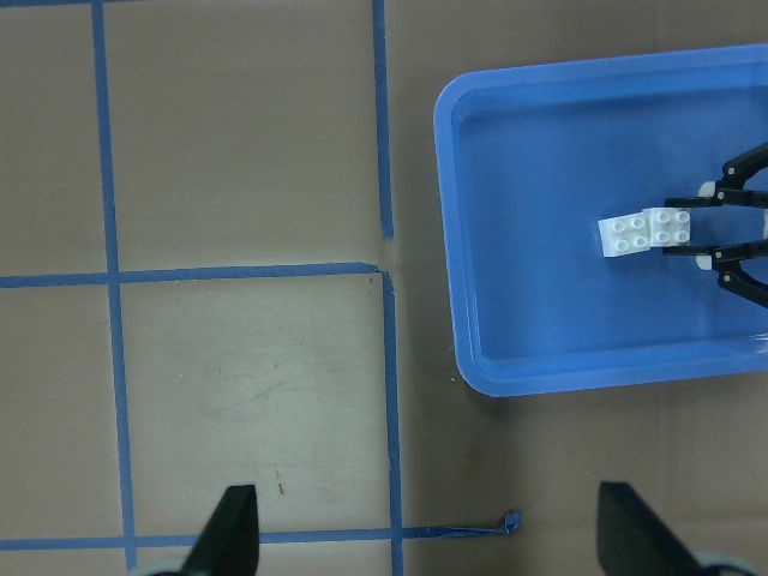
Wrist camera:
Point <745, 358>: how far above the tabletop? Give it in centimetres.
3.2
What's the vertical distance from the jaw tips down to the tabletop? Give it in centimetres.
33.2
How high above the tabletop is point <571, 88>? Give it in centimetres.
1.6
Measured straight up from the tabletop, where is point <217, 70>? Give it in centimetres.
0.0
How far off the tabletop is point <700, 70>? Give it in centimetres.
2.9
